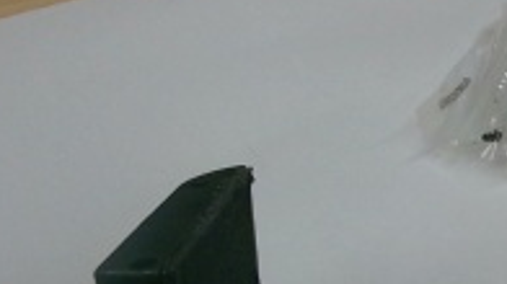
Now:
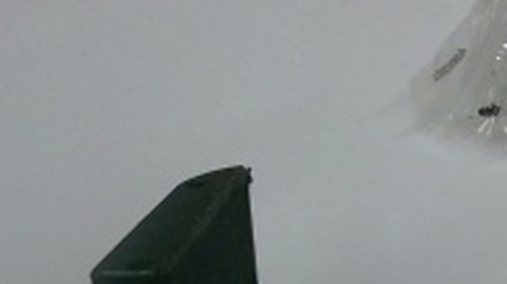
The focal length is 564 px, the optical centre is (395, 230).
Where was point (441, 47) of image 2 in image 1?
[446, 77]
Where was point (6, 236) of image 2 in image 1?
[45, 256]
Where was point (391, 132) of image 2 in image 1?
[400, 158]
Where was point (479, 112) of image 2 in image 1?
[483, 137]
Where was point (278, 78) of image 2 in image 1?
[293, 108]
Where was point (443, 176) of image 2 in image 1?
[449, 198]
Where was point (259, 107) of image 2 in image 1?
[277, 135]
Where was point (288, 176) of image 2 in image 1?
[303, 200]
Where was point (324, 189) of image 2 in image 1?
[337, 211]
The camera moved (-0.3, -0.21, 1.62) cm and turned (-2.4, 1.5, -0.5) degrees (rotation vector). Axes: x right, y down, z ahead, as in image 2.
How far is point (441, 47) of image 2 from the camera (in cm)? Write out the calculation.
Same point in image 1: (446, 77)
Lens distortion: small
With the camera's turn undone = (446, 77) rotated by (2.4, -1.5, 0.5) degrees = (433, 52)
Disparity in x = 433 - 441 = -8 px, too small to triangulate
Depth ~ 32.1 cm
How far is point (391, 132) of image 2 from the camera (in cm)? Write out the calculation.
Same point in image 1: (400, 158)
Lens distortion: small
With the camera's turn undone = (400, 158) rotated by (2.4, -1.5, 0.5) degrees = (386, 134)
Disparity in x = 386 - 391 = -5 px, too small to triangulate
Depth ~ 27.8 cm
